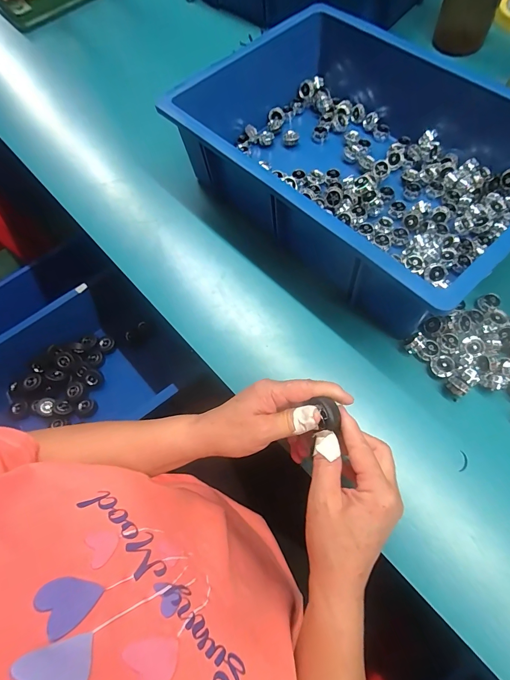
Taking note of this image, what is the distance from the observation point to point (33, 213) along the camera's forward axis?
1.172m

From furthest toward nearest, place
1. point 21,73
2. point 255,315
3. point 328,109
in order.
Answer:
point 21,73 → point 328,109 → point 255,315

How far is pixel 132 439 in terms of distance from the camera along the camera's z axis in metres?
0.317

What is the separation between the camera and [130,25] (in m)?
0.971

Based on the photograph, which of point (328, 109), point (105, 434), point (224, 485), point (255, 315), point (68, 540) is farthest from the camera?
point (328, 109)

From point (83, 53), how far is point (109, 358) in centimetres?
91.3

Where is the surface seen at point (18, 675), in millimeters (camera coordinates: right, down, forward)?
(-98, 142, 134)

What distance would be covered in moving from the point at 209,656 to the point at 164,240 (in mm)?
506

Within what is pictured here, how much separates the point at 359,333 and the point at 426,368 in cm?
9.6

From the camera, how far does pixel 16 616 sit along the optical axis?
0.493 feet

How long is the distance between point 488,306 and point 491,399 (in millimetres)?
124

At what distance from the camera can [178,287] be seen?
0.475m

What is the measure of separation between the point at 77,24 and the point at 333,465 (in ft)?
4.064

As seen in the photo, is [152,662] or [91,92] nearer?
[152,662]

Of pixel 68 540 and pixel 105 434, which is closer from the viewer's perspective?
pixel 68 540

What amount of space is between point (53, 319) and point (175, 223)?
35.0cm

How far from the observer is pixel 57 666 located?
14.2cm

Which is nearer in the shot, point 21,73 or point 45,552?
point 45,552

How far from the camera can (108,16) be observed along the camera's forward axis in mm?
957

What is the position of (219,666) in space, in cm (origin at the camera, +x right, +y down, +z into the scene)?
(-2.0, 19.1, 17.8)

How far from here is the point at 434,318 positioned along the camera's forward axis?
389mm

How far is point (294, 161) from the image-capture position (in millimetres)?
581

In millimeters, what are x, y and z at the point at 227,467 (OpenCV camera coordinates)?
(-43, 218, 541)
